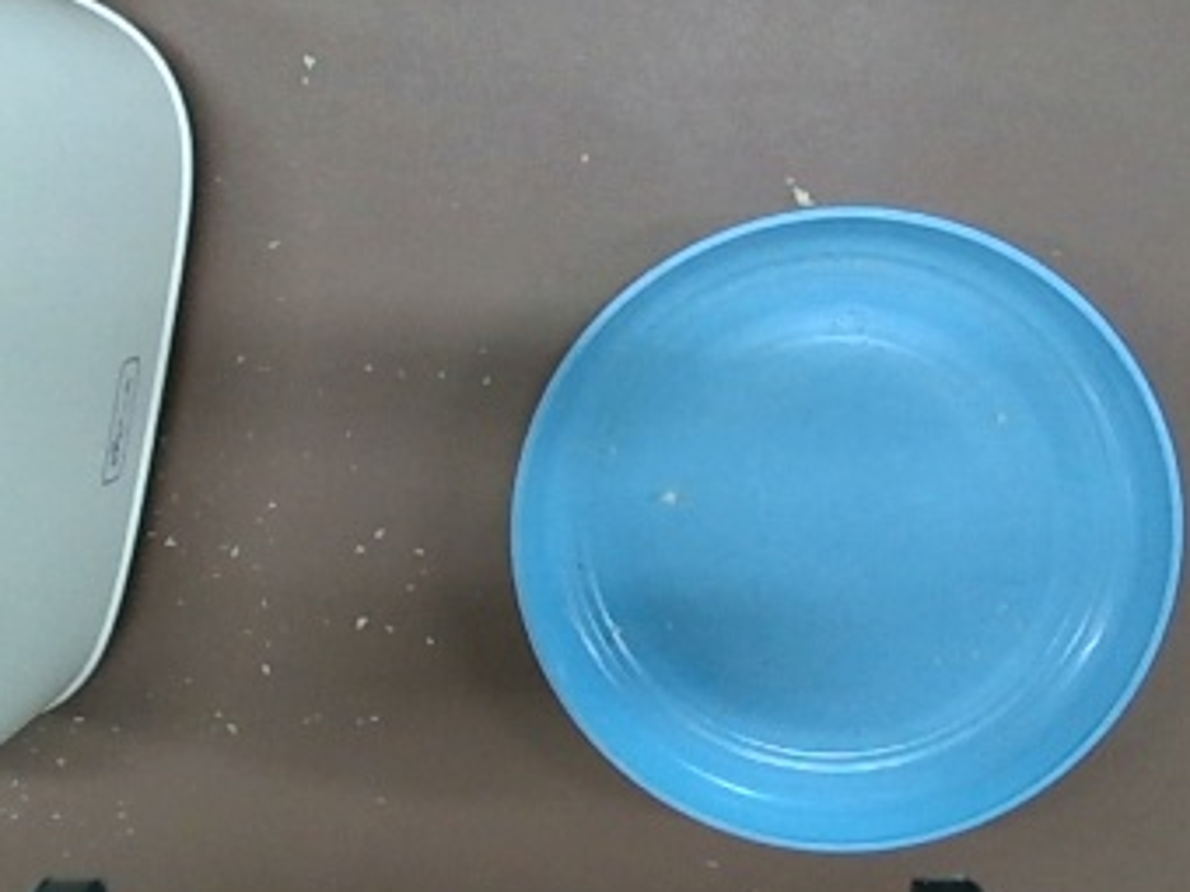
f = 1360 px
If we cropped this photo down to only its right half, would the part of the blue plate @ (848, 501) still be in it?
yes
If a hook dragged the blue plate @ (848, 501) horizontally until it lined up with the picture's centre, would it move left or right?
left
